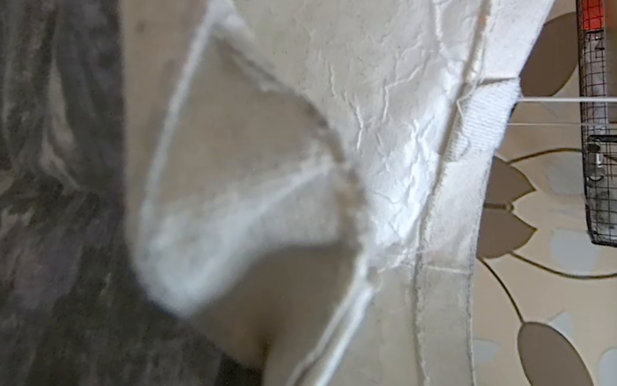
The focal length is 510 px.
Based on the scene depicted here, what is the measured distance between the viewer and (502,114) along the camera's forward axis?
0.766ft

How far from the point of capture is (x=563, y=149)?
771 millimetres

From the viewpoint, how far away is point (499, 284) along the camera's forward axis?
0.823m

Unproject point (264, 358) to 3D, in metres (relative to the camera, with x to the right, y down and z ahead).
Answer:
(-0.008, 0.024, 0.089)

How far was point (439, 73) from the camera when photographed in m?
0.213

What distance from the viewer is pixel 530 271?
80.6 cm

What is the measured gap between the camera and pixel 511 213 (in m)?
0.806

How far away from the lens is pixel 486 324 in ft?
2.742

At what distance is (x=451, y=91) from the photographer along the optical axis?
221mm

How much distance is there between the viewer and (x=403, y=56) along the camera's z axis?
0.203m

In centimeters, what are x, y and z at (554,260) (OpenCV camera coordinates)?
(34.0, 8.0, 79.2)
